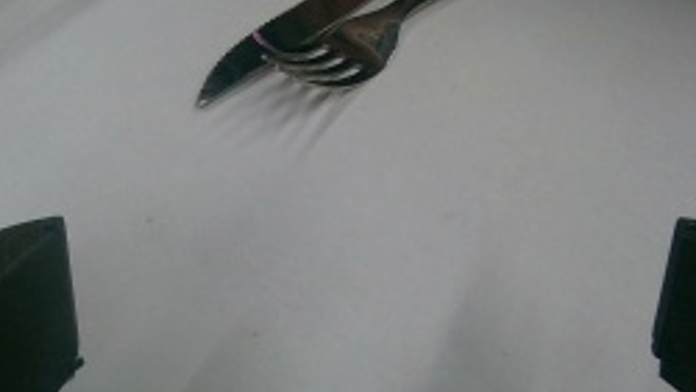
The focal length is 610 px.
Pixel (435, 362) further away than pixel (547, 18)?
no
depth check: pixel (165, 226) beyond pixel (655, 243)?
no
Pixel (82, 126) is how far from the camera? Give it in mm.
161
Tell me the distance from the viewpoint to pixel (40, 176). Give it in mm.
149
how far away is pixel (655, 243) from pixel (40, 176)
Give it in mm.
165
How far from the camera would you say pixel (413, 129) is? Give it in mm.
183
